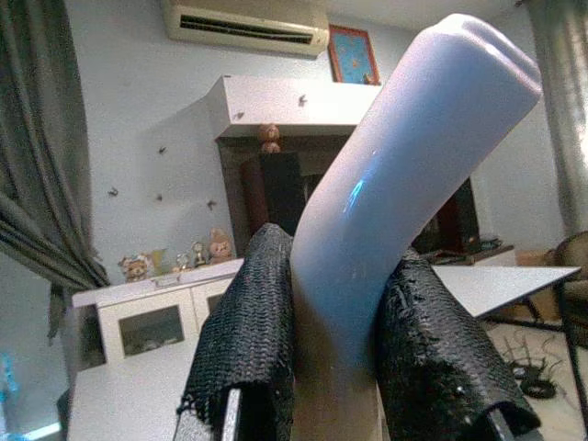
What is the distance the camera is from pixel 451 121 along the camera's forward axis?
0.217 feet

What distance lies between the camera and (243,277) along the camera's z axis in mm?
73

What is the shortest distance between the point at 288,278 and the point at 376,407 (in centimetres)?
3.7

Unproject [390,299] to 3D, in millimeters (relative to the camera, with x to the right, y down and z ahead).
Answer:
(18, 15, 70)

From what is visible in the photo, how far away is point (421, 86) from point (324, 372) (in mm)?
59

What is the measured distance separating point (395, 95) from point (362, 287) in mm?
37

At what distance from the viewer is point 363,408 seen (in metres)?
0.08

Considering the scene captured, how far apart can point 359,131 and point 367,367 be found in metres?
0.05

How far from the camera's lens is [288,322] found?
63mm

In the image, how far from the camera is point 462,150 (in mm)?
68

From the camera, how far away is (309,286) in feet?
0.24

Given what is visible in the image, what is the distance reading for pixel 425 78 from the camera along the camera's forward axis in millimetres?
67

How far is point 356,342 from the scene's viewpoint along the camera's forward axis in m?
0.07

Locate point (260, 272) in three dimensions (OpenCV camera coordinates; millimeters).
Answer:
(-7, 11, 73)

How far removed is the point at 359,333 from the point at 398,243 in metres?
0.02

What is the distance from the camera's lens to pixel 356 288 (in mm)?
71

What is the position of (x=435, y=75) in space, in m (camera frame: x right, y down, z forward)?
(0.025, -0.025, 0.066)
